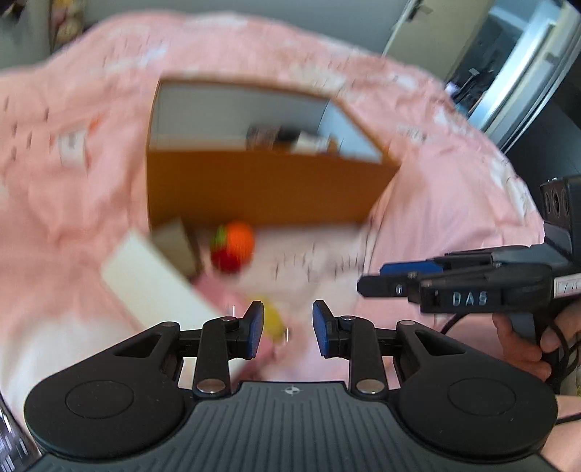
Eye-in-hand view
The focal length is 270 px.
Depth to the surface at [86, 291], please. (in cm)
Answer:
19 centimetres
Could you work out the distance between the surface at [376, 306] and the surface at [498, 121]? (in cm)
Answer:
226 centimetres
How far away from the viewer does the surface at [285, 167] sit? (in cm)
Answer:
25 centimetres
